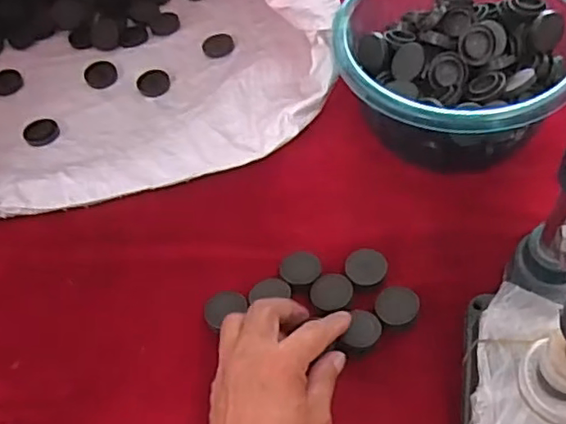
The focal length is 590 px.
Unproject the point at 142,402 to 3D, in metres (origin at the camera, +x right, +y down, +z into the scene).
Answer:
(-0.102, 0.140, 0.427)

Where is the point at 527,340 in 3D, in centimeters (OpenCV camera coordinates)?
(16.9, 8.9, 38.9)

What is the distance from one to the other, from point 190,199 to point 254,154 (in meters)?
0.07

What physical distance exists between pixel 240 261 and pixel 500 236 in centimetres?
21.7

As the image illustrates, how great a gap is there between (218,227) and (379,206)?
0.14 m

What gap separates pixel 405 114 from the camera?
1.609ft

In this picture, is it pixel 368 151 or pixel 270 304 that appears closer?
pixel 270 304

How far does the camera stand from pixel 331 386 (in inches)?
15.59

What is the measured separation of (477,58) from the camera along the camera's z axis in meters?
0.53

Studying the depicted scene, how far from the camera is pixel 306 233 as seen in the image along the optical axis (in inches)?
20.13

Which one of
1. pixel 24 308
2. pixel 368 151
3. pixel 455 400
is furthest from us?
pixel 368 151

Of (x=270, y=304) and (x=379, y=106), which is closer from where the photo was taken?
(x=270, y=304)

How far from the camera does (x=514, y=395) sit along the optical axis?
0.37 m

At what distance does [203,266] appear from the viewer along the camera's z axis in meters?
0.49

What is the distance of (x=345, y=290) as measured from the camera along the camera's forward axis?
1.505ft

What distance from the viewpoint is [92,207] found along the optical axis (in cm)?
55.0

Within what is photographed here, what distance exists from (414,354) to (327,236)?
0.13m

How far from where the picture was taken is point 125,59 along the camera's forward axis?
680mm

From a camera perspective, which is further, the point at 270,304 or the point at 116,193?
the point at 116,193

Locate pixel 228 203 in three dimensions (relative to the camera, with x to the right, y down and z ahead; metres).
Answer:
(-0.046, -0.005, 0.539)

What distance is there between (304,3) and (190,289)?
0.27 metres

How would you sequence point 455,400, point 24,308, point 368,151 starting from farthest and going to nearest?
point 368,151, point 24,308, point 455,400

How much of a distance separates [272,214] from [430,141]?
15.1cm
